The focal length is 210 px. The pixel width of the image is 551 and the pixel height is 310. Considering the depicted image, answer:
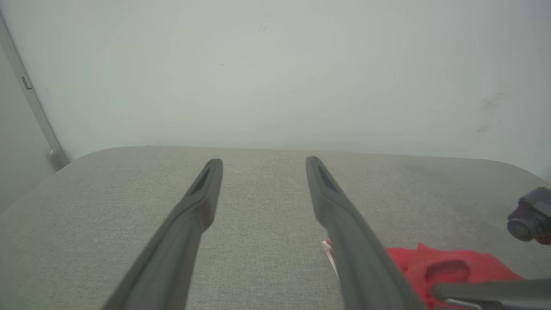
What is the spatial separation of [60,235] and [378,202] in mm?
459

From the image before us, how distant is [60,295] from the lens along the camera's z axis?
0.656ft

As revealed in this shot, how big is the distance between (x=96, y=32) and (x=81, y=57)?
0.290ft

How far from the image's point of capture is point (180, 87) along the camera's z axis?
589 millimetres

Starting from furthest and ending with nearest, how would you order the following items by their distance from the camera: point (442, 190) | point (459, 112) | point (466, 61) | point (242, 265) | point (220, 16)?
point (459, 112)
point (466, 61)
point (220, 16)
point (442, 190)
point (242, 265)

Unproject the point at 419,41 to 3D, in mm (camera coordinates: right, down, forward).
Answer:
(389, -287, 551)

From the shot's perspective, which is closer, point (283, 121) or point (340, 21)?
point (340, 21)

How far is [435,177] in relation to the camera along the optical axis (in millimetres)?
422

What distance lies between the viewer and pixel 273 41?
54.1cm

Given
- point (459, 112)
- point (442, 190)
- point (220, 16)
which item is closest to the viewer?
point (442, 190)

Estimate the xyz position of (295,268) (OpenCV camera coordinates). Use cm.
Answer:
(2.4, 13.8, 24.0)

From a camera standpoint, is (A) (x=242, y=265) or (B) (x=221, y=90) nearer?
(A) (x=242, y=265)

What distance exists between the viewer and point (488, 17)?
0.52 m

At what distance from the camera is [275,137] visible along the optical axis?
2.197 ft

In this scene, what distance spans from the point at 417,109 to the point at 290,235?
0.61 m

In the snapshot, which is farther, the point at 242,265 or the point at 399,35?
the point at 399,35

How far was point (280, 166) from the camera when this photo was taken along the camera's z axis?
42.3cm

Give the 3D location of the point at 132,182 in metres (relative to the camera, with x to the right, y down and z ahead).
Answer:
(-0.246, 0.059, 0.360)

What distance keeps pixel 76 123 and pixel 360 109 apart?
884mm

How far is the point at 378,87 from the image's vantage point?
23.88 inches

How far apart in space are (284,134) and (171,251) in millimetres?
612

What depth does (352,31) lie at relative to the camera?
21.06 inches

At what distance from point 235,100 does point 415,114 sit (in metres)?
0.56
